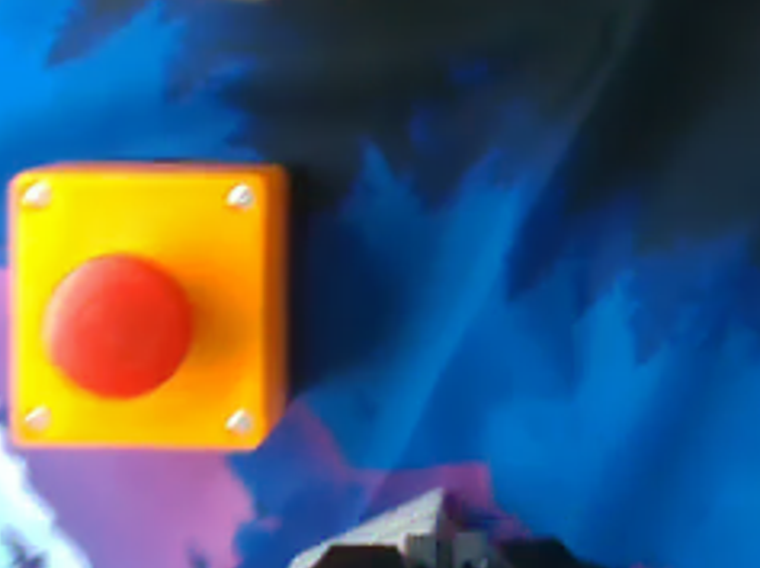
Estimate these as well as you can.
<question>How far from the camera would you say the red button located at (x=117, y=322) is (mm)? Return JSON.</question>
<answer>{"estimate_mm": 401}</answer>
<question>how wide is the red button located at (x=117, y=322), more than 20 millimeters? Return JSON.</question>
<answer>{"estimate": true}</answer>
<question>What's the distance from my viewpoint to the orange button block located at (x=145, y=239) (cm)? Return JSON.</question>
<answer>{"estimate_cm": 42.1}</answer>
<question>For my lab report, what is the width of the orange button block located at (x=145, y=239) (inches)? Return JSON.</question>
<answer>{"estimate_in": 3.1}</answer>
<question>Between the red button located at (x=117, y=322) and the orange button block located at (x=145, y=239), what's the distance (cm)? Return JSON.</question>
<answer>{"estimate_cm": 3.0}</answer>
